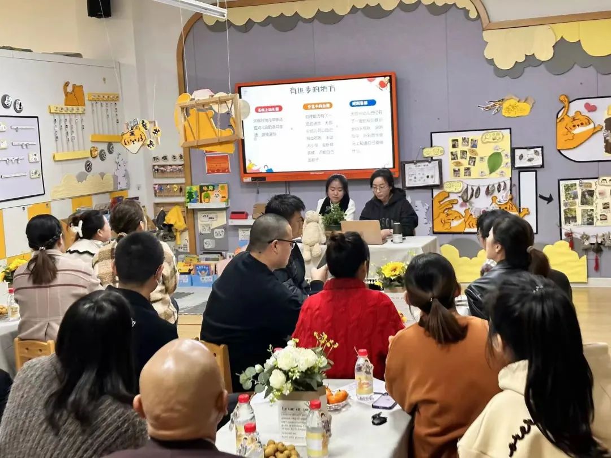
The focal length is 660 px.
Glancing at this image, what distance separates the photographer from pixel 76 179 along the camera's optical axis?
7374mm

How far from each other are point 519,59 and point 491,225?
4055 mm

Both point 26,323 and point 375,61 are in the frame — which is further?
point 375,61

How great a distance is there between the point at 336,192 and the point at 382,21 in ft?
7.74

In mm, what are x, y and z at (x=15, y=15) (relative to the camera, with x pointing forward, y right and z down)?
(8116, -3580, -2643)

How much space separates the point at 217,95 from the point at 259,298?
2.43m

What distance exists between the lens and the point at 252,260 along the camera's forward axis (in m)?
3.34

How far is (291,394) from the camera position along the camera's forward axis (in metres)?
2.32

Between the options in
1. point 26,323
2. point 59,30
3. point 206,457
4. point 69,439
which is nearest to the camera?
point 206,457

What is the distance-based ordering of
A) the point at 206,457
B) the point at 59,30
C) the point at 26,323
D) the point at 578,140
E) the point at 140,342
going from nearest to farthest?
the point at 206,457 → the point at 140,342 → the point at 26,323 → the point at 578,140 → the point at 59,30

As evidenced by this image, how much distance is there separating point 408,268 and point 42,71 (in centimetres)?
571

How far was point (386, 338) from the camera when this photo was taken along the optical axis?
9.50 ft

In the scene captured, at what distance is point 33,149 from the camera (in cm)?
669

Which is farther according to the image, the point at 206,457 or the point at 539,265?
the point at 539,265

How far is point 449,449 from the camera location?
7.95ft

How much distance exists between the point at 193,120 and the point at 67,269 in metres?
1.76

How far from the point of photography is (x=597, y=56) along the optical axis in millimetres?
6697

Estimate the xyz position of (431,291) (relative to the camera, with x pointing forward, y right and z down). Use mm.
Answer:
(2463, 471, 236)

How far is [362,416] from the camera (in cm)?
253

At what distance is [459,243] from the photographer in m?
7.42

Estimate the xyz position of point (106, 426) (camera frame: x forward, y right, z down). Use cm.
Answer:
(193, -59, 58)

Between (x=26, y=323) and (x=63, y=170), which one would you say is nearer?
(x=26, y=323)

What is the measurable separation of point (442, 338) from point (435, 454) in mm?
444
